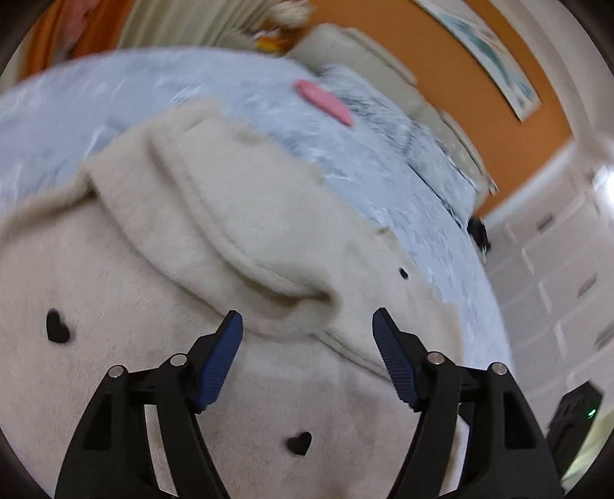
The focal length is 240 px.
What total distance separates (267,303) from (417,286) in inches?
10.18

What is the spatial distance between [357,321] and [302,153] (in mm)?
263

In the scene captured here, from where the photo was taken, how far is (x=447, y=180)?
1.191m

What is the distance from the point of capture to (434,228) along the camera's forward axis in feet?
2.200

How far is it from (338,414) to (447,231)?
2.979ft

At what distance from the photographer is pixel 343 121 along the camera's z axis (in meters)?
0.701

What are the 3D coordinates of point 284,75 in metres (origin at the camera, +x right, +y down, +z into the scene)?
(-0.079, -0.636, 0.688)

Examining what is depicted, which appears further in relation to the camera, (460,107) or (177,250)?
(460,107)

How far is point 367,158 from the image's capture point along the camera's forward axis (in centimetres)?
60.0

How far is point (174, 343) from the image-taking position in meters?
0.104

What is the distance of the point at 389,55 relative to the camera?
3.803ft

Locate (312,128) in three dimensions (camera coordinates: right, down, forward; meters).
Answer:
(0.013, -0.257, 0.457)

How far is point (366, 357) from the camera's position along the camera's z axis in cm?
16.8

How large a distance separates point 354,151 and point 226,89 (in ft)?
1.155

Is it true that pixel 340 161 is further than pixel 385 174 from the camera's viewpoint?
No

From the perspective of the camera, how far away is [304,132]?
1.352ft

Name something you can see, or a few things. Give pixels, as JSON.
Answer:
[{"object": "cream fleece garment", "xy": [238, 215]}, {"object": "blue-grey bedspread", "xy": [115, 96]}]

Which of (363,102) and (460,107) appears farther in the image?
(460,107)
